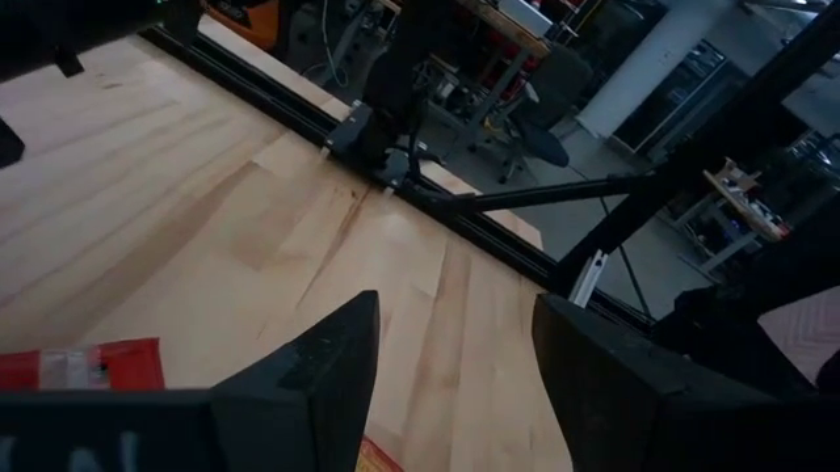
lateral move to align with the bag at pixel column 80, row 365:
Left by 22 centimeters.
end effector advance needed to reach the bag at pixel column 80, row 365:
12 centimeters.
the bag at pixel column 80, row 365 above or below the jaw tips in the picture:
Below.
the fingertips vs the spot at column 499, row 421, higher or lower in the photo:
Higher.
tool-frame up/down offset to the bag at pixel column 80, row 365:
Down by 11 centimeters.
